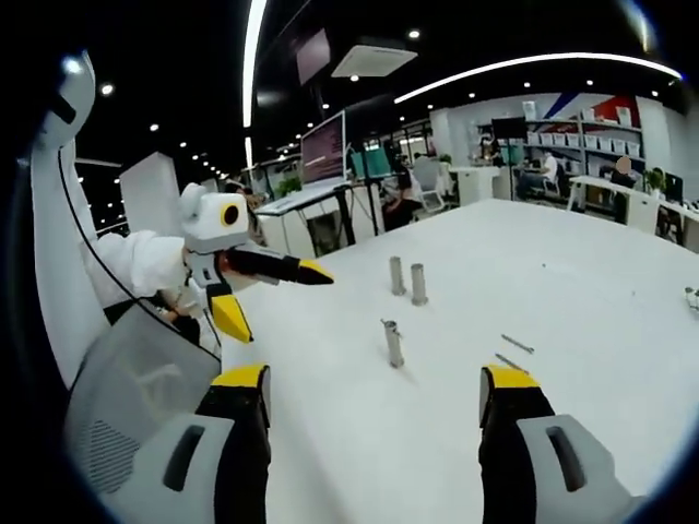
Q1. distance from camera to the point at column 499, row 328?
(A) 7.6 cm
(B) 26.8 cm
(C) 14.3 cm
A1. (B)

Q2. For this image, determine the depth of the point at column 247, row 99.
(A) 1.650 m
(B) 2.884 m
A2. (B)

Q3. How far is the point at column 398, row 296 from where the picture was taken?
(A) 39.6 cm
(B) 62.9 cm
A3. (A)

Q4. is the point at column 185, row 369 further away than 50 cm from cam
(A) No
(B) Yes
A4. (A)

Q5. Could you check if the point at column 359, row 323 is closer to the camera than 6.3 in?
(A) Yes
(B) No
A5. (B)

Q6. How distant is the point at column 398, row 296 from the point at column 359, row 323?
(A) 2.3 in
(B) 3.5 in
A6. (B)

